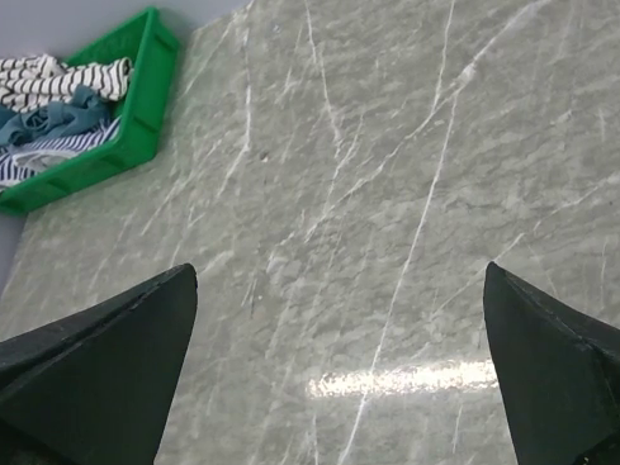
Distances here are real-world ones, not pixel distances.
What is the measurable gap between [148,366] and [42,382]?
0.039 meters

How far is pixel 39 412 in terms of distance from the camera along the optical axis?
0.082 metres

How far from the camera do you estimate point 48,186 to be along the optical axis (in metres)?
0.752

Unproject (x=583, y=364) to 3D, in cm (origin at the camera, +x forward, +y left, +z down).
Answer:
(8.0, -4.6, 2.2)

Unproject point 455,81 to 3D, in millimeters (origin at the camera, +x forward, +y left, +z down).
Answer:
(439, -133, -137)

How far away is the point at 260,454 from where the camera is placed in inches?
16.36

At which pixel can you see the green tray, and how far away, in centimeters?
(142,94), 67.8 centimeters

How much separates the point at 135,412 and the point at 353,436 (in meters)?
0.292

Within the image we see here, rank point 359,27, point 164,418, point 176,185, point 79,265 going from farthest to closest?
point 79,265
point 176,185
point 359,27
point 164,418

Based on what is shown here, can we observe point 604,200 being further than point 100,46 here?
No

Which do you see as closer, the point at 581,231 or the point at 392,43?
the point at 581,231

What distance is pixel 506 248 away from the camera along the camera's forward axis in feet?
1.166

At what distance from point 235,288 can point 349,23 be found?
32.1 cm

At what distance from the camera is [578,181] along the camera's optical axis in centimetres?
34.1

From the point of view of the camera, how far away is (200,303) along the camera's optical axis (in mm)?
525

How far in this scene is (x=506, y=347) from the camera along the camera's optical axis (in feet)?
0.404

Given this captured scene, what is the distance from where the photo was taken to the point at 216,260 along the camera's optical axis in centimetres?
53.6

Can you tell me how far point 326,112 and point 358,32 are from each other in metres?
0.104
